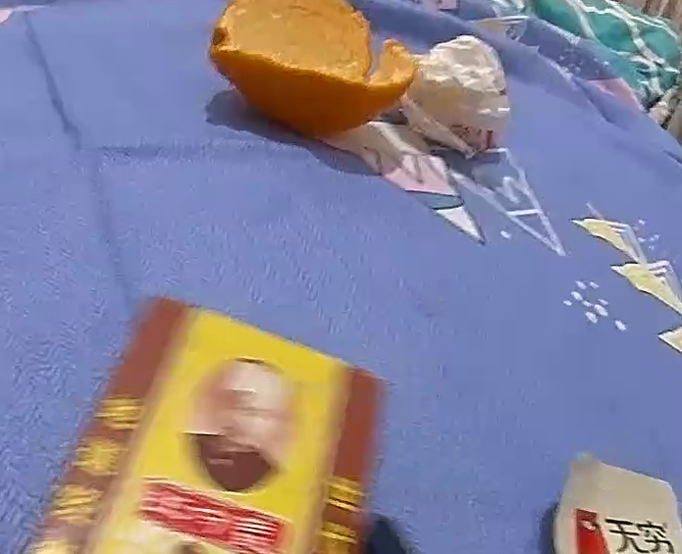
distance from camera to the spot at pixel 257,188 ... 0.232 m
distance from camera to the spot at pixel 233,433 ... 0.117 m
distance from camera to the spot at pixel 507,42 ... 0.540 m
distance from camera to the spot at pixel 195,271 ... 0.184 m
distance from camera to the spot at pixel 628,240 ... 0.343 m
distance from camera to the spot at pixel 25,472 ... 0.116 m
